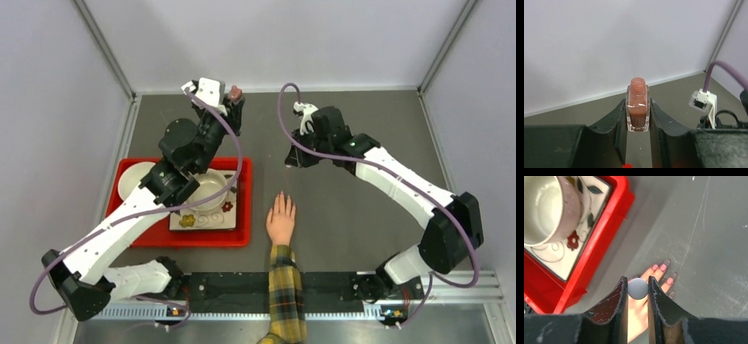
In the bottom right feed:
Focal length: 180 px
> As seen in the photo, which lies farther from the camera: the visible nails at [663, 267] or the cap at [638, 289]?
the visible nails
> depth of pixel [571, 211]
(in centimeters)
approximately 30.9 cm
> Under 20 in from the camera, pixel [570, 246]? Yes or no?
yes
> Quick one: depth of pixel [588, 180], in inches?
approximately 12.9 in
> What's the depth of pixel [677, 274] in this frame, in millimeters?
approximately 312 mm
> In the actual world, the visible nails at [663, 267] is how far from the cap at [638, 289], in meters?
approximately 0.183 m
